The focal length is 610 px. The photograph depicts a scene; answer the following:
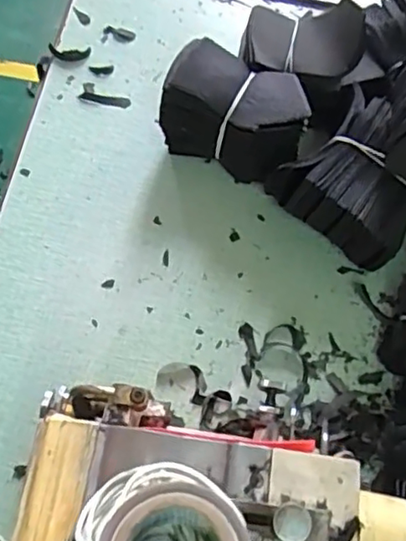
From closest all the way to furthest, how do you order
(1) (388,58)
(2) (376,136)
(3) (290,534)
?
(3) (290,534), (2) (376,136), (1) (388,58)

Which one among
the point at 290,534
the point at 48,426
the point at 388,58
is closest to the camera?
the point at 290,534

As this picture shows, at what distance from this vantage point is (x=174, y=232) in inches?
23.57

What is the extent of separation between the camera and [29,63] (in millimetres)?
1493

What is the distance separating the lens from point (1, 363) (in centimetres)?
54.5

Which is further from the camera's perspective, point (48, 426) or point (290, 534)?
point (48, 426)

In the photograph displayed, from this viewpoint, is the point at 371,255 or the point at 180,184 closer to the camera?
the point at 371,255

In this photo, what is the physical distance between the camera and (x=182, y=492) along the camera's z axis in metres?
0.199

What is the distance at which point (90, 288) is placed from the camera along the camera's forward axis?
0.575 metres

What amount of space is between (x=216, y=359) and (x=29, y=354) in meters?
0.170

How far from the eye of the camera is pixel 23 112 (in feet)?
4.801

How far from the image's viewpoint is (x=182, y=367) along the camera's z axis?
551 millimetres

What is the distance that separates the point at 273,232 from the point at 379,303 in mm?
125

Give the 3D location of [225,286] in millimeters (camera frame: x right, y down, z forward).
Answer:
(22, 15, 583)

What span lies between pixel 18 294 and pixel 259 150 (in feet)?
0.875

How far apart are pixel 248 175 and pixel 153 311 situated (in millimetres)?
171

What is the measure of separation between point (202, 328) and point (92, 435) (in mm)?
194

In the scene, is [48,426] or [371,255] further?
[371,255]

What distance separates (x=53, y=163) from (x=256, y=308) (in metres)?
0.253

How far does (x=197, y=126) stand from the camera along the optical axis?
0.577 meters

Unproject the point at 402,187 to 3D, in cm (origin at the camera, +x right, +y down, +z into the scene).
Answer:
(18.1, -7.5, 54.8)

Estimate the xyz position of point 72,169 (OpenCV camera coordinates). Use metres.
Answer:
(-0.133, -0.103, 0.620)

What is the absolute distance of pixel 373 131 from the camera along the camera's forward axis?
55.3 centimetres
